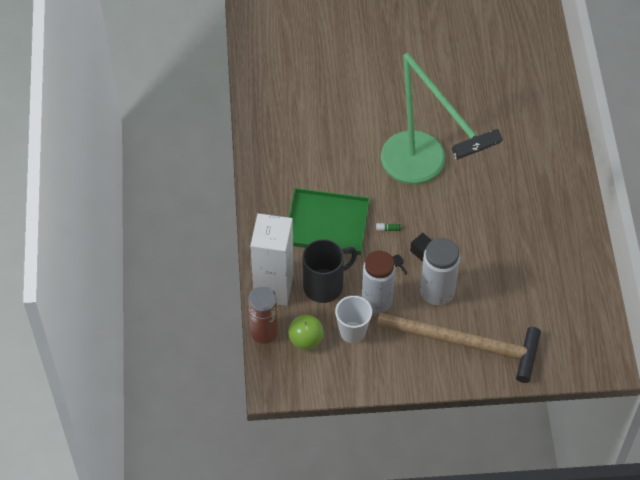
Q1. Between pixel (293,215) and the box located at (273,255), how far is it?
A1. 0.27 meters

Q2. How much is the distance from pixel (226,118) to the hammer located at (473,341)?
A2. 1.65 meters

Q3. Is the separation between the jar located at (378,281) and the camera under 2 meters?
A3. No

